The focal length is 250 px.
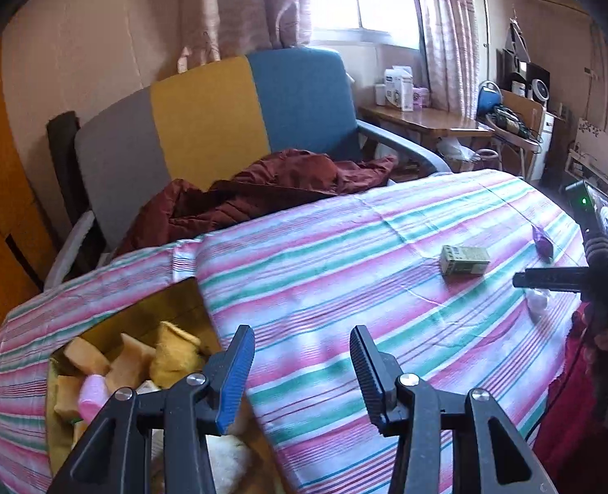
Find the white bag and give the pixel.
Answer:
(538, 301)

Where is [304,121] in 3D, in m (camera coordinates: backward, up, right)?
(-0.869, 0.474, 0.002)

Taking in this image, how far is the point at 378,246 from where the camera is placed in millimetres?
367

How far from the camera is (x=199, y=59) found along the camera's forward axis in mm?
785

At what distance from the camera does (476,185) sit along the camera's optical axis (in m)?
0.50

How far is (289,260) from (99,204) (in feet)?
2.96

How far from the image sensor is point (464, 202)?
0.44m

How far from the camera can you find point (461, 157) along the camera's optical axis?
2.997 feet

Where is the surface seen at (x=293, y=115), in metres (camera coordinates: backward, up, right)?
(-0.849, 0.490, -0.036)

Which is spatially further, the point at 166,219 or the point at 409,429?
the point at 166,219

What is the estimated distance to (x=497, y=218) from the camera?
397 mm

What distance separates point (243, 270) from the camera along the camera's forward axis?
1.157 feet

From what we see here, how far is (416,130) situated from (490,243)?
709mm

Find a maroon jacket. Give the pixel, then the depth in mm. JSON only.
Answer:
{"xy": [266, 191], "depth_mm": 524}

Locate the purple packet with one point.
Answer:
(543, 240)

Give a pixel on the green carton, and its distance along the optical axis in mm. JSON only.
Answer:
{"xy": [463, 260], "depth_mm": 286}

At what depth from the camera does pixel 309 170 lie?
55.6 centimetres

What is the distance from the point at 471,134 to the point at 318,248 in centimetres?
100.1

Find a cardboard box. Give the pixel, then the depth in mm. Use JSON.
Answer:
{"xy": [176, 305], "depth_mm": 276}

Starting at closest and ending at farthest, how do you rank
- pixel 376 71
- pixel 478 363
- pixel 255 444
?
pixel 255 444
pixel 478 363
pixel 376 71

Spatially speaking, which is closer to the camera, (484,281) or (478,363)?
(478,363)

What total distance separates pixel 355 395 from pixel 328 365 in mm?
43
